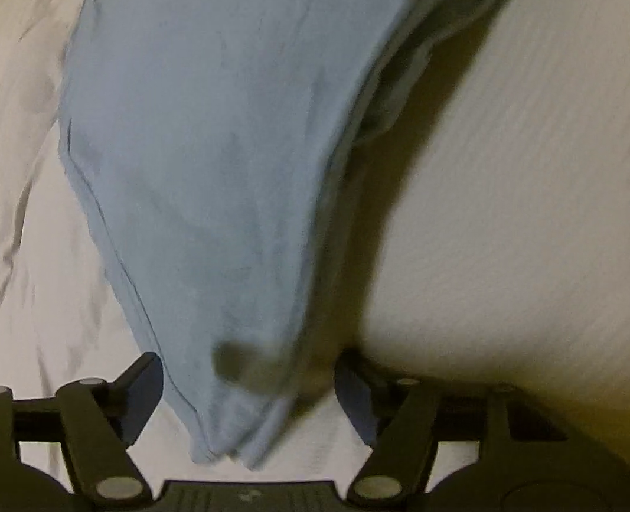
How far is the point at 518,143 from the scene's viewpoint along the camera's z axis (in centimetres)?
8.9

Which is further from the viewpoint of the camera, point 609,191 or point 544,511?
point 609,191

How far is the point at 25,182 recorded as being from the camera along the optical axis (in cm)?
48.0

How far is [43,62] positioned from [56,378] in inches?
16.00

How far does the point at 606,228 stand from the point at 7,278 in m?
0.69

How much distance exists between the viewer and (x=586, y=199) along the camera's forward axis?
0.250 ft

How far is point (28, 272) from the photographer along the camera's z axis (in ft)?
1.42

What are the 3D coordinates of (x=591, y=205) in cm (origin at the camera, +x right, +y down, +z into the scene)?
(5.6, -1.0, 7.5)

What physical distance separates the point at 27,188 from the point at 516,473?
0.58 m

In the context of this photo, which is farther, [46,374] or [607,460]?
[46,374]

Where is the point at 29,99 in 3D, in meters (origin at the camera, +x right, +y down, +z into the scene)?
(-0.371, -0.214, 0.467)

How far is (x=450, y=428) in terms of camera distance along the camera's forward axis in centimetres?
8.7

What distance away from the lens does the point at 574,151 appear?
77 mm

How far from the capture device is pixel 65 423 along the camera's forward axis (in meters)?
0.07

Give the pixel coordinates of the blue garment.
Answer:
[234,127]

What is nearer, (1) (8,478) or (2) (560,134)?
(1) (8,478)

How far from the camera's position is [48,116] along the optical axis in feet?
1.49

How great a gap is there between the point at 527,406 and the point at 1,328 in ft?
2.37
